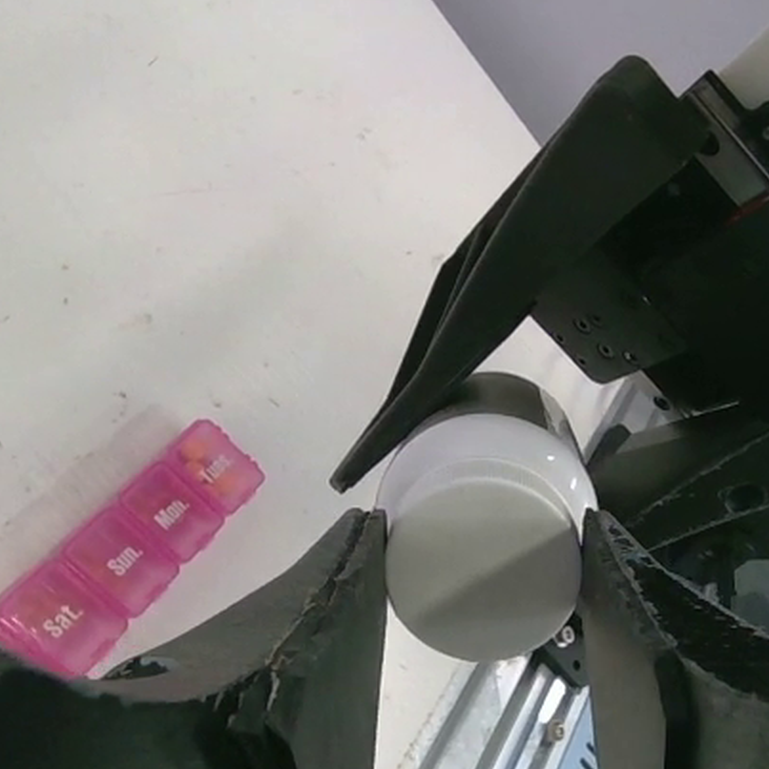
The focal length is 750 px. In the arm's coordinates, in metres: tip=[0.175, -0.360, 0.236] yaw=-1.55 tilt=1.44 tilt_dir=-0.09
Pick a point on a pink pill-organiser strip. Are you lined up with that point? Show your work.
Pink pill-organiser strip: pixel (69, 609)
Where the gripper would land if lowered straight down: (128, 684)
Gap right in the image ≈ -0.033 m
Gap up in the image ≈ 0.018 m
Image right, in the arm's axes = (cos(yaw), sin(yaw)) = (cos(-1.55), sin(-1.55)) = (0.021, -1.000)
Image up, in the arm's axes = (-sin(yaw), cos(yaw)) = (1.000, 0.021)
Move = gap right × image right + gap up × image up = -0.033 × (0.021, -1.000) + 0.018 × (1.000, 0.021) = (0.017, 0.033) m
Goal = tip + move = (0.175, -0.360) + (0.017, 0.033) = (0.192, -0.327) m
Length of the move = √(0.017² + 0.033²) = 0.037 m
Lined up (within 0.02 m)? 0.037 ≥ 0.02, so no
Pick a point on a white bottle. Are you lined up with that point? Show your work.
White bottle: pixel (483, 495)
Where the gripper would land if lowered straight down: (128, 684)
Gap right in the image ≈ -0.009 m, after correcting for the viewing angle (in raw pixels, the point is right of the landing spot)
Gap up in the image ≈ 0.001 m
Image right, in the arm's axes = (cos(yaw), sin(yaw)) = (cos(-1.55), sin(-1.55)) = (0.021, -1.000)
Image up, in the arm's axes = (-sin(yaw), cos(yaw)) = (1.000, 0.021)
Move = gap right × image right + gap up × image up = -0.009 × (0.021, -1.000) + 0.001 × (1.000, 0.021) = (0.001, 0.009) m
Goal = tip + move = (0.175, -0.360) + (0.001, 0.009) = (0.176, -0.351) m
Length of the move = √(0.001² + 0.009²) = 0.009 m
Lined up (within 0.02 m)? 0.009 < 0.02, so yes
